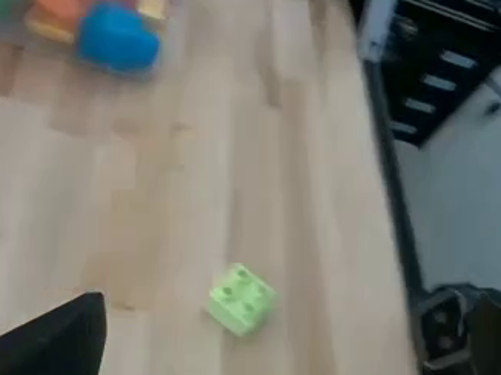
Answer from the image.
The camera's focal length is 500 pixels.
* **the small green one-stud brick at (242,297) distance from viewpoint:** 30.2 centimetres
* **the small green one-stud brick at (242,297) grip opening:** 3.4 centimetres
